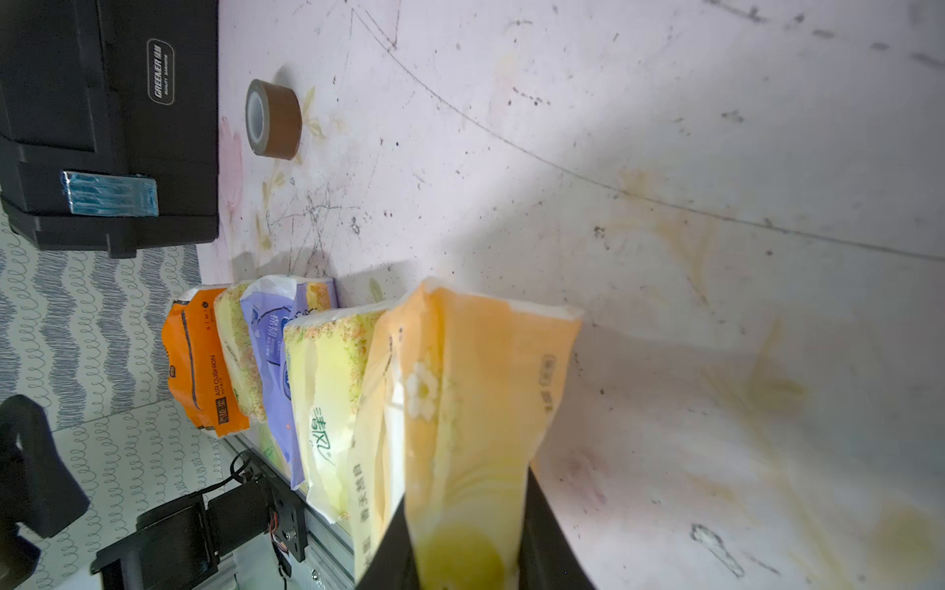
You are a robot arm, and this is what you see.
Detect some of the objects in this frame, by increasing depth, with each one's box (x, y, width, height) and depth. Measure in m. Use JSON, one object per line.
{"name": "yellow tissue packet", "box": [283, 302, 111, 221], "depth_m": 0.195}
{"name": "brown tape roll", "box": [246, 79, 56, 81], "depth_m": 0.267}
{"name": "purple tissue packet", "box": [240, 275, 97, 214], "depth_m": 0.272}

